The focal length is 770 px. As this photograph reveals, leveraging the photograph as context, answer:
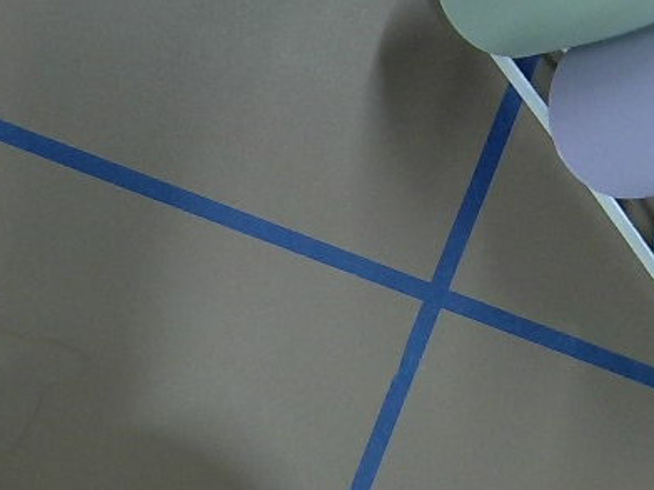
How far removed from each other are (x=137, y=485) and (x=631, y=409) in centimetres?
25.5

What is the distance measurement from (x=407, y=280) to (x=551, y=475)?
125 millimetres

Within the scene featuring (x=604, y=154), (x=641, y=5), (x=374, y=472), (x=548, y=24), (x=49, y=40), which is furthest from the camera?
(x=374, y=472)

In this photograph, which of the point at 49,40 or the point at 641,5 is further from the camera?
the point at 49,40

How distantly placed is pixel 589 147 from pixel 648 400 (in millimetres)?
161

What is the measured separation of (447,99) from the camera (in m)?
0.396

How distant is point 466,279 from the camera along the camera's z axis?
0.399 m

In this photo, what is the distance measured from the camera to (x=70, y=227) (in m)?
0.372

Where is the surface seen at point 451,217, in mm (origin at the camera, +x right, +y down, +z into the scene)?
(62, -14, 397)

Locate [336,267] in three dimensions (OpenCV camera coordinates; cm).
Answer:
(0.4, 1.1, 39.0)

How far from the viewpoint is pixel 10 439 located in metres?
0.370

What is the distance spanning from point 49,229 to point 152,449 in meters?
0.122

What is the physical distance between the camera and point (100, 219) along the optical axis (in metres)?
0.374

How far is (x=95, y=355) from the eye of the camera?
14.75 inches

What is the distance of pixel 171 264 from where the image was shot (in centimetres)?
37.9

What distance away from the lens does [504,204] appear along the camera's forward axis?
40.1 cm

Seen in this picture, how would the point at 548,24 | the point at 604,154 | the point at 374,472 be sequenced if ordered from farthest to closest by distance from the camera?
the point at 374,472 → the point at 604,154 → the point at 548,24

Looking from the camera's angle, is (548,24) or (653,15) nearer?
(653,15)

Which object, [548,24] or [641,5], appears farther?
[548,24]

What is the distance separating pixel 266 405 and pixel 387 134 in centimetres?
15.0

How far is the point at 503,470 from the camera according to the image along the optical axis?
0.403 m

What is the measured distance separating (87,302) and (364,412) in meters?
0.150

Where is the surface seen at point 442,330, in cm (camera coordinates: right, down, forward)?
(5.8, 4.4, 39.8)
